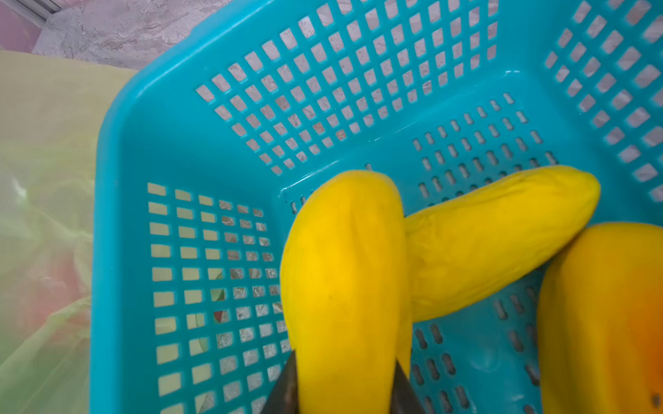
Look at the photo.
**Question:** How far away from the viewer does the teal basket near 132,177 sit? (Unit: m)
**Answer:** 0.137 meters

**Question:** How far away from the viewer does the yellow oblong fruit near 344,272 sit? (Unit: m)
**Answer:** 0.080 meters

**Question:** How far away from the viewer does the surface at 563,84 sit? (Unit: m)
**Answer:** 0.154 meters

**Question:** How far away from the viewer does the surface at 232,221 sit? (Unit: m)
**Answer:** 0.182 meters

